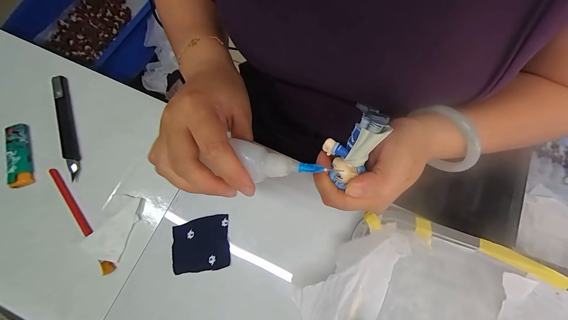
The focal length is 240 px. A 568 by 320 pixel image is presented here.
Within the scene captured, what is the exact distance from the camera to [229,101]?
18.4 cm

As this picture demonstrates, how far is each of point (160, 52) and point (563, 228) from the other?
3.771 ft

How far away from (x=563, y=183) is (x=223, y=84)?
2.560 ft

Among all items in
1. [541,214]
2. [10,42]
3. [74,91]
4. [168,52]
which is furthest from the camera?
[168,52]

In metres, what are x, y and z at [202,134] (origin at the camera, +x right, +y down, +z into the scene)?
(-0.052, -0.016, 0.157)

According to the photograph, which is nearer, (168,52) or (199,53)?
(199,53)

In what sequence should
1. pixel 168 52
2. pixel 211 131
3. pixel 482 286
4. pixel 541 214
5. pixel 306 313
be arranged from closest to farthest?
pixel 211 131, pixel 306 313, pixel 482 286, pixel 541 214, pixel 168 52

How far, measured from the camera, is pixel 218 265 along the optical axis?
0.263 metres

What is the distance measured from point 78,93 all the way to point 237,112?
28.5cm

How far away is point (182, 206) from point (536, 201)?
683 mm

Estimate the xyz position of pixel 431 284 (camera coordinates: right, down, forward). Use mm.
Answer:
(152, 129, 252)

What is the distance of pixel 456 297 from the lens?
0.817ft

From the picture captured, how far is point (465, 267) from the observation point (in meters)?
0.256

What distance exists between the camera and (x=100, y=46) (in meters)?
0.829

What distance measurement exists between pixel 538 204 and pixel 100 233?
783 mm

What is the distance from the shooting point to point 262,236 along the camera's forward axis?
10.76 inches

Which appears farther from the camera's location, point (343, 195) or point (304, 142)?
point (304, 142)

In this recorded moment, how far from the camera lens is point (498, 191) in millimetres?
466

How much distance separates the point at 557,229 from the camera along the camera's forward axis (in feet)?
1.666

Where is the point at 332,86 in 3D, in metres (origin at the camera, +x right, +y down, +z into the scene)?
(0.060, -0.091, 0.301)

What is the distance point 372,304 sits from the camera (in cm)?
24.6

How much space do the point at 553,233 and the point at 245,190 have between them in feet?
2.241

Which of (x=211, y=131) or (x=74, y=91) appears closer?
(x=211, y=131)
